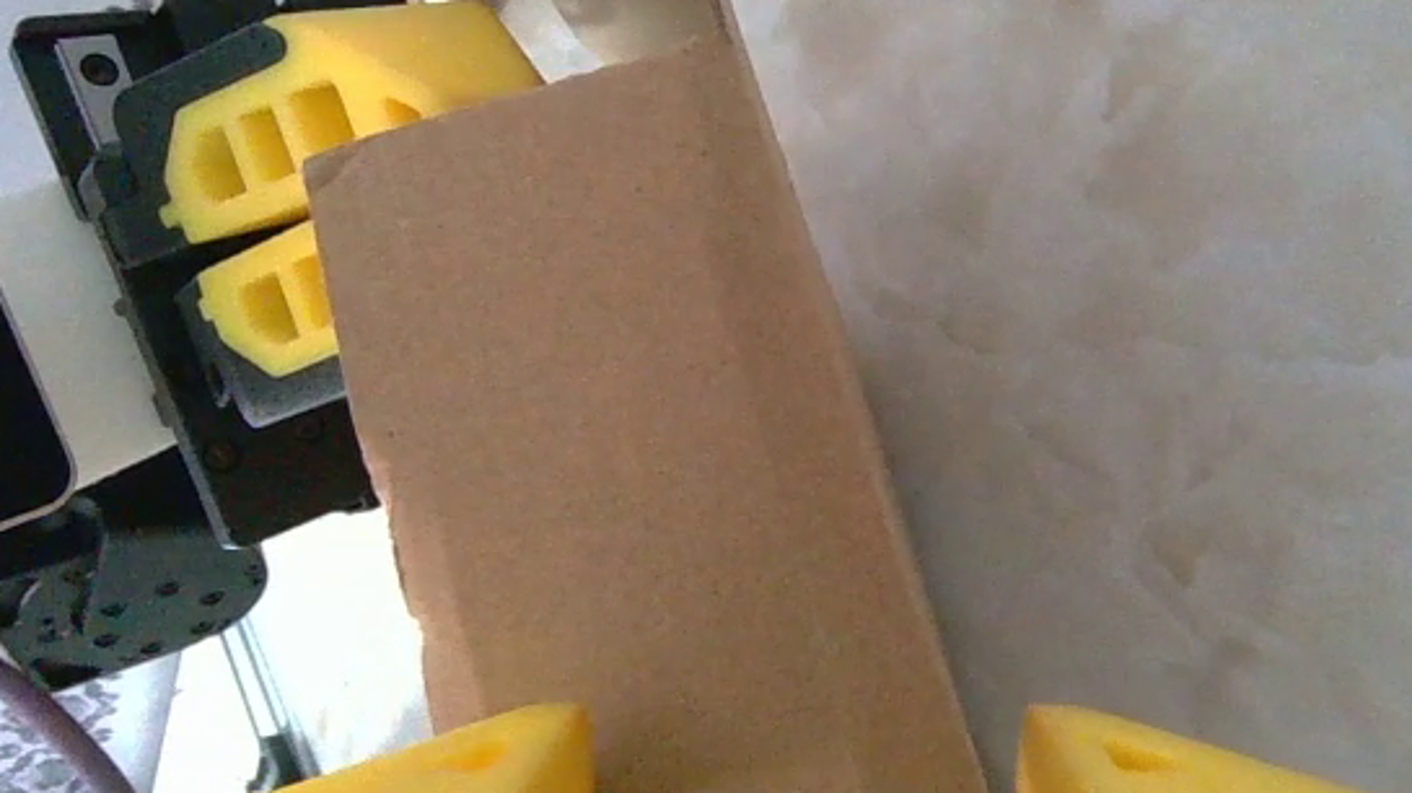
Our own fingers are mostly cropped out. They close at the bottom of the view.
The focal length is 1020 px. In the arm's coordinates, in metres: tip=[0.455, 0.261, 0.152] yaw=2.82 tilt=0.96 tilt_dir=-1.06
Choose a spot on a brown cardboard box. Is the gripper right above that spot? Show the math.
Brown cardboard box: pixel (612, 423)
Where the gripper would land: (865, 743)
Gap right in the picture: about -0.021 m
Gap up in the picture: about 0.031 m
Picture right, in the arm's axes = (cos(yaw), sin(yaw)) = (cos(2.82), sin(2.82)) = (-0.949, 0.316)
Picture up, in the arm's axes = (-sin(yaw), cos(yaw)) = (-0.316, -0.949)
Move = gap right * picture right + gap up * picture up = -0.021 * (-0.949, 0.316) + 0.031 * (-0.316, -0.949) = (0.010, -0.036) m
Goal = tip + move = (0.455, 0.261) + (0.010, -0.036) = (0.465, 0.225) m
Distance to move = sqrt(0.010^2 + (-0.036)^2) = 0.037 m
Lined up (within 0.02 m)? 0.037 >= 0.02, so no
